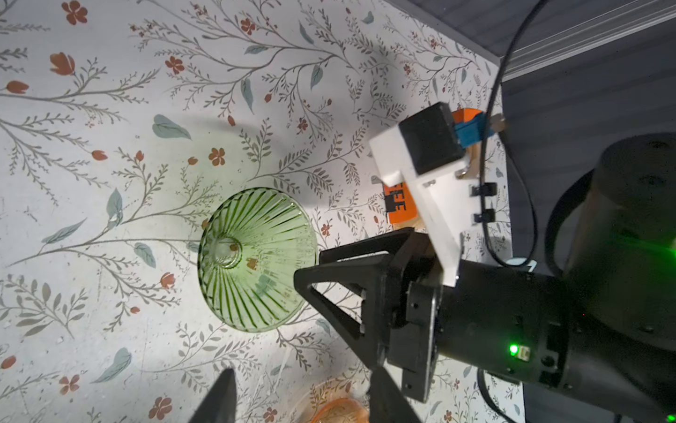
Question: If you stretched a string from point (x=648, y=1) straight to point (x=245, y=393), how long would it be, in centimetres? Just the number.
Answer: 82.7

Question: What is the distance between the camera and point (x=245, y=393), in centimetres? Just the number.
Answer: 28.8

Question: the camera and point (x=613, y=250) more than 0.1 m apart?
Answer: yes

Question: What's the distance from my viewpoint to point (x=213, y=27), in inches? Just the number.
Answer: 11.3

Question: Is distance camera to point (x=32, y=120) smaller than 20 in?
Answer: yes

